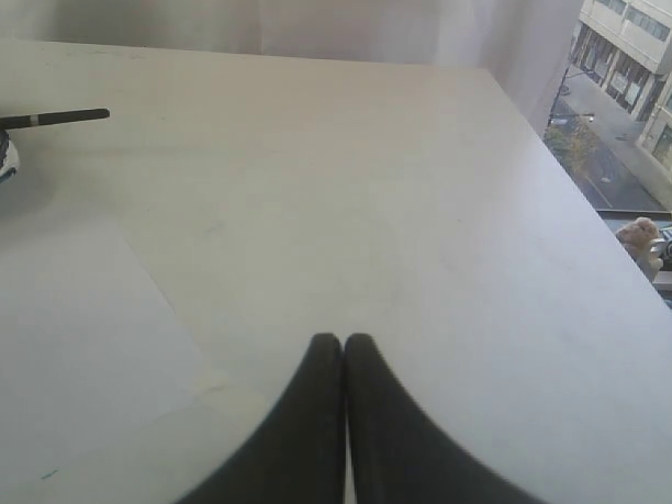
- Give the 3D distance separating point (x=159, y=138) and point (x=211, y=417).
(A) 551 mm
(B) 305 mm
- B
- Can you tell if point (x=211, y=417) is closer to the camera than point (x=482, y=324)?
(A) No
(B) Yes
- B
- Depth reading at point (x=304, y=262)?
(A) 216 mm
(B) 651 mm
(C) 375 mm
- C
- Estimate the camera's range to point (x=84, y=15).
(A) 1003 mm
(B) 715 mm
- B
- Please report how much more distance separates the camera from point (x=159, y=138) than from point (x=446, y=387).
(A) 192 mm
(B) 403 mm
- A
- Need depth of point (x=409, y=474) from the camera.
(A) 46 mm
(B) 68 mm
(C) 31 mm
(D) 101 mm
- B
